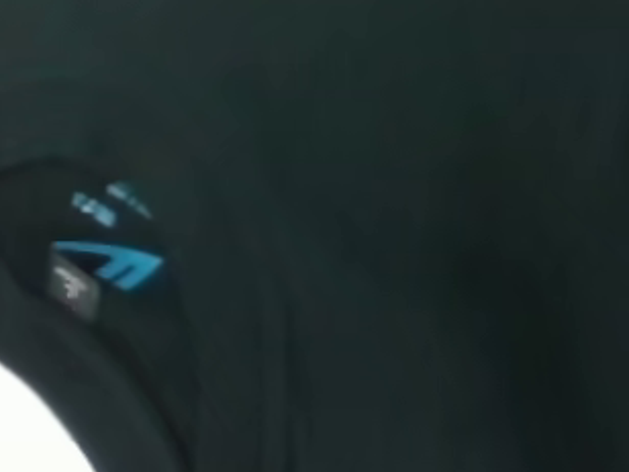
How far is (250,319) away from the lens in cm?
29.9

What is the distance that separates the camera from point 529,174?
255mm

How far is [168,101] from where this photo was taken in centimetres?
32.6

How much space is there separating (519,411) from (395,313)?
3.7 centimetres

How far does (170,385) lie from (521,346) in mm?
99

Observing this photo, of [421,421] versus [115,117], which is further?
[115,117]

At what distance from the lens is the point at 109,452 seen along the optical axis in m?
0.32

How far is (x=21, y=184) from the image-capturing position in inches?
14.00

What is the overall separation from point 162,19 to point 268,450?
11.9 cm

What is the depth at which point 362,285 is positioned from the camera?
28.0cm

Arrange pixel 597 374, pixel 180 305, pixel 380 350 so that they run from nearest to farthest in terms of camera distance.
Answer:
pixel 597 374
pixel 380 350
pixel 180 305

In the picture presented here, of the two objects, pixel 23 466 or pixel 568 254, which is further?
pixel 23 466

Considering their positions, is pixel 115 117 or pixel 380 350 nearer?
pixel 380 350

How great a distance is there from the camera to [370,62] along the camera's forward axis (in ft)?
0.94

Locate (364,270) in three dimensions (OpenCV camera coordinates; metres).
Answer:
(0.011, 0.008, 0.280)

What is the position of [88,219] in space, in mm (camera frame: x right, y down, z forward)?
(-60, -5, 338)

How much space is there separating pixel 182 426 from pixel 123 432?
20 mm

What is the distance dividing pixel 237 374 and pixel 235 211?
4.0cm

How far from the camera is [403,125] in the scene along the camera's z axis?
0.910ft

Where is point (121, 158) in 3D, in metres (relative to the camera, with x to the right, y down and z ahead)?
(-0.051, -0.021, 0.333)

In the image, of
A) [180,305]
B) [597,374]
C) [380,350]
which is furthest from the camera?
[180,305]

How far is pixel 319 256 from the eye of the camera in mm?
288

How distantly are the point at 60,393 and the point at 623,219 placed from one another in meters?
0.16
